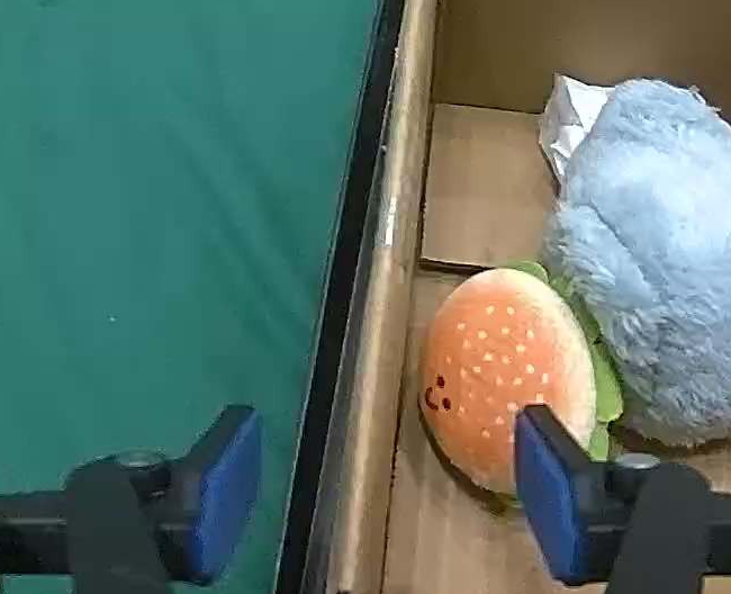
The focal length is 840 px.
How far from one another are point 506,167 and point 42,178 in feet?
0.595

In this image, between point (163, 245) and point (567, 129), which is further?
point (163, 245)

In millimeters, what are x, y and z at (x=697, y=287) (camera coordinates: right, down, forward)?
(76, -1, 182)

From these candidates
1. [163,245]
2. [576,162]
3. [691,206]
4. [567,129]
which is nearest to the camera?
[691,206]

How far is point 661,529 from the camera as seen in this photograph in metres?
0.084

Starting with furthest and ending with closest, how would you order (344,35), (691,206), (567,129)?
(344,35)
(567,129)
(691,206)

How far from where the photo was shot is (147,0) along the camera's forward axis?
36.0 cm

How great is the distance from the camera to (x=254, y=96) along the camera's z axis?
328 mm

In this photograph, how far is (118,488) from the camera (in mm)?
95

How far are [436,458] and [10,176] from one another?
207mm

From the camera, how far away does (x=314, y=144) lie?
315 millimetres

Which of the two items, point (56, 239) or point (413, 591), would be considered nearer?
point (413, 591)

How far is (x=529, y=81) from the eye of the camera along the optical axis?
0.912ft

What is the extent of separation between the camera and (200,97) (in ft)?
1.080

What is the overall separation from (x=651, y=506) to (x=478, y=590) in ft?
0.466

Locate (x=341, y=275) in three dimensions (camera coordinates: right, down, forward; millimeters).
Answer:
(-7, -7, 258)

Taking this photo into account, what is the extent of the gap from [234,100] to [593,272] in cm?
18.7

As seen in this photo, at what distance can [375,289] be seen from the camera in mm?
163

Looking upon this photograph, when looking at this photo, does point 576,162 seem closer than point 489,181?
Yes

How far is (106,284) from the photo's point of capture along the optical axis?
291 mm

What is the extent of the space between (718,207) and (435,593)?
0.126 meters

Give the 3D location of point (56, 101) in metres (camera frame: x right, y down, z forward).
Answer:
(-0.133, -0.081, 0.335)

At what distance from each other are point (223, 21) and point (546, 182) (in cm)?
16.5
